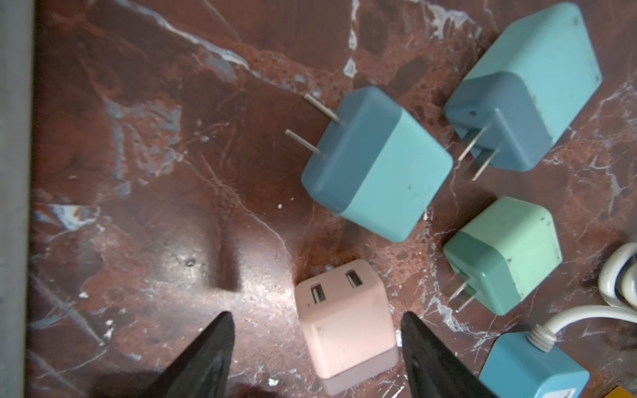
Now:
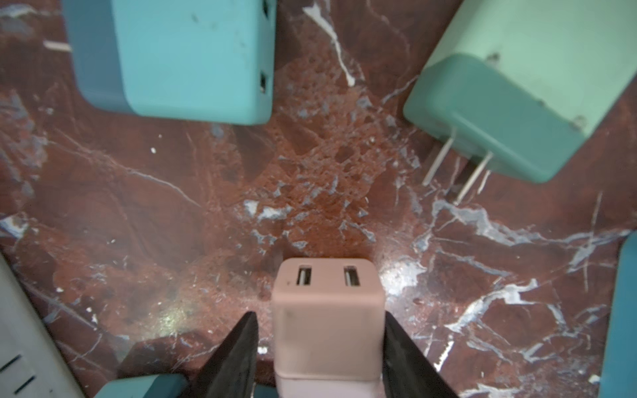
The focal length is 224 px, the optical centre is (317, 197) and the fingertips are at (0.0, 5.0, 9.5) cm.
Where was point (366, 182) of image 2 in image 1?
[405, 276]
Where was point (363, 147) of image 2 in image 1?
[413, 255]
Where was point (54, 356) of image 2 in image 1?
[18, 368]
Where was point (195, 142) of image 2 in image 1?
[315, 213]
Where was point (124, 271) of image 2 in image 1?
[182, 293]
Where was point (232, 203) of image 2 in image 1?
[317, 264]
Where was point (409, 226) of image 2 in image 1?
[414, 308]
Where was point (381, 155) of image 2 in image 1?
[420, 263]
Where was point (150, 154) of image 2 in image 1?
[275, 208]
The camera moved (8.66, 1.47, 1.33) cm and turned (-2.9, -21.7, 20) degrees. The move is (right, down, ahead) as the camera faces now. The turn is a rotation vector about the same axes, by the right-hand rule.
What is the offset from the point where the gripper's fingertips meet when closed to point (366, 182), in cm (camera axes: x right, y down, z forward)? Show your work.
In image 1: (405, 276)
Lens distortion: small
With the camera's turn undone = (405, 276) rotated by (2.9, 21.7, -20) degrees = (552, 223)
Disparity in x = 552 − 366 = 186 px
Pixels from centre = 552 − 317 = 235 px
Depth = (focal length × move right − pixels from centre × move ahead) ÷ disparity = (224 × 8.66 − 235 × 1.33) ÷ 186 = (1939.84 − 312.55) ÷ 186 = 1627.29 ÷ 186 = 8.7 cm
Right of the camera = (x − centre x) × depth ÷ focal length = (366 − 317) × 8.7 ÷ 224 = 1.9 cm
Down from the camera = (y − centre y) × depth ÷ focal length = (182 − 197) × 8.7 ÷ 224 = -0.6 cm
From the fingertips = (right, down, depth) − fingertips = (1.9, -0.6, 8.7) − (0.0, 5.0, 9.5) = (1.9, -5.6, -0.8) cm
Between the fingers? no
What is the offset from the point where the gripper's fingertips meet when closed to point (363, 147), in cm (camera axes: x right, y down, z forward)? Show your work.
In image 1: (413, 255)
Lens distortion: small
With the camera's turn undone = (413, 255) rotated by (2.9, 21.7, -20) degrees = (556, 194)
Disparity in x = 556 − 363 = 193 px
Pixels from centre = 556 − 317 = 239 px
Depth = (focal length × move right − pixels from centre × move ahead) ÷ disparity = (224 × 8.66 − 239 × 1.33) ÷ 193 = (1939.84 − 317.87) ÷ 193 = 1621.97 ÷ 193 = 8.4 cm
Right of the camera ≈ 1.7 cm
Down from the camera ≈ -1.7 cm
From the fingertips = (right, down, depth) − fingertips = (1.7, -1.7, 8.4) − (0.0, 5.0, 9.5) = (1.7, -6.7, -1.1) cm
Between the fingers? no
